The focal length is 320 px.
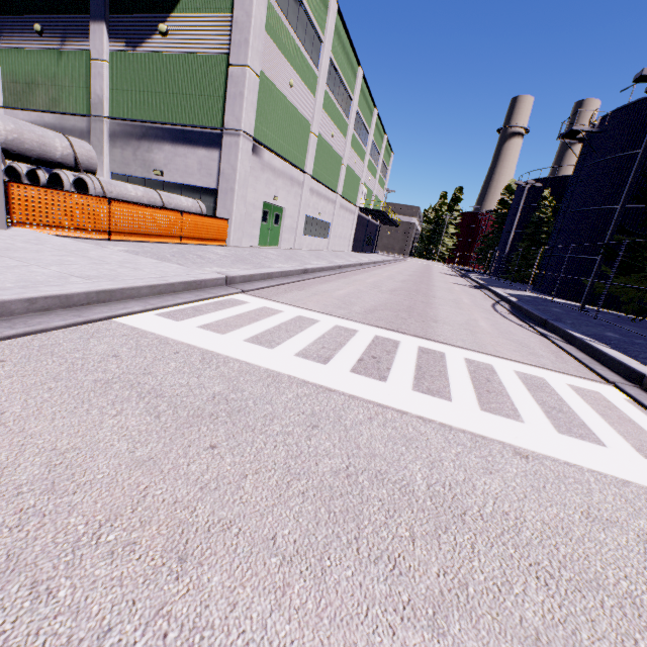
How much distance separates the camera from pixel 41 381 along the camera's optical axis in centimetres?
246

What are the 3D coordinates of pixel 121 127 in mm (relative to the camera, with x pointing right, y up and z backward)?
(-10287, 9977, -16500)

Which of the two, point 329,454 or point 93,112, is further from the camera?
point 93,112

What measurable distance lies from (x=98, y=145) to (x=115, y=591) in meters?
21.7

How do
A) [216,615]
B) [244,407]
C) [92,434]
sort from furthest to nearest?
[244,407] → [92,434] → [216,615]

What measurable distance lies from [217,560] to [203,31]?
19.5 meters

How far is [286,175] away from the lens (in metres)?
19.7

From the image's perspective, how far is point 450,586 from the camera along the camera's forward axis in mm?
1479

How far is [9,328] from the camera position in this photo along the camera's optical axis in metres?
3.08

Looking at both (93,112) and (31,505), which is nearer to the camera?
(31,505)

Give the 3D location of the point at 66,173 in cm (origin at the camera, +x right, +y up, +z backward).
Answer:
(-844, 493, -1062)

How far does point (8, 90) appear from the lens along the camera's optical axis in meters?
18.3

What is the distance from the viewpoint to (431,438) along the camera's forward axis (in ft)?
8.70

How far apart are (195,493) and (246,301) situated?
15.0ft

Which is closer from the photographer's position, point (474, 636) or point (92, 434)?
point (474, 636)

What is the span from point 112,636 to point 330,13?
88.6 feet

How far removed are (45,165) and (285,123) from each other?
458 inches

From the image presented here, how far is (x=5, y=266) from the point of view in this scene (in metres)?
4.44

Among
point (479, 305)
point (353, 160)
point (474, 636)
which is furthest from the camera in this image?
point (353, 160)

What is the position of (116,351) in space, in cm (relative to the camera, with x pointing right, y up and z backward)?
(-202, -27, -316)

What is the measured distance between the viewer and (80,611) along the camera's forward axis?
1155 mm

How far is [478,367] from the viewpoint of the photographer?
468cm

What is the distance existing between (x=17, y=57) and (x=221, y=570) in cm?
2784
